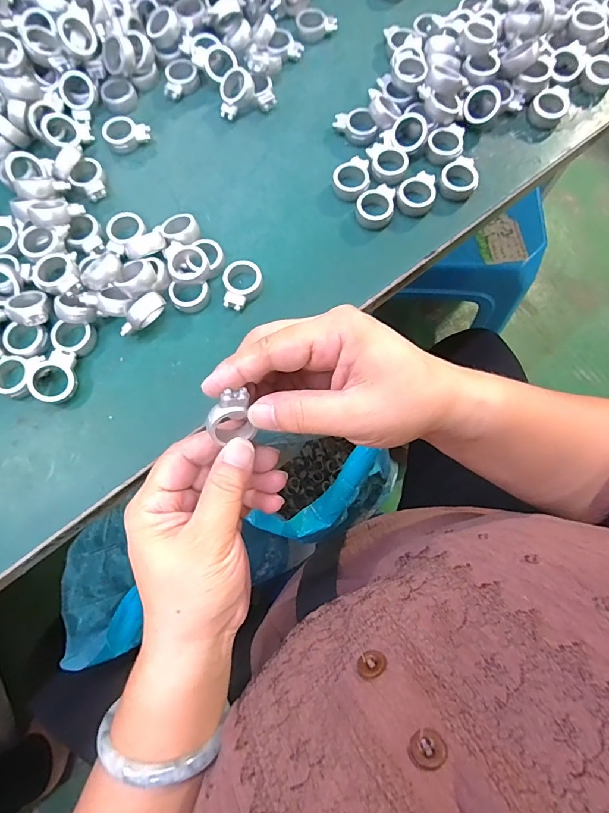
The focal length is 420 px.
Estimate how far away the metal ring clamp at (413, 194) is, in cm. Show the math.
Edges: (422, 171), (422, 217)
Actual size ≈ 3.2 cm
Size in the image = 217 - 171 = 46 px
Distance from the camera = focal length · actual size / size in the image = 420 · 3.2 / 46 = 29.2 cm
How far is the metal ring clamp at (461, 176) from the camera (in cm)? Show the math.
Edges: (460, 156), (459, 202)
Actual size ≈ 3.3 cm
Size in the image = √((460 - 459)² + (202 - 156)²) = 46 px
Distance from the camera = focal length · actual size / size in the image = 420 · 3.3 / 46 = 30.1 cm
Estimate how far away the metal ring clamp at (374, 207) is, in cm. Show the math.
Edges: (379, 185), (379, 230)
Actual size ≈ 3.2 cm
Size in the image = 230 - 185 = 45 px
Distance from the camera = focal length · actual size / size in the image = 420 · 3.2 / 45 = 29.9 cm
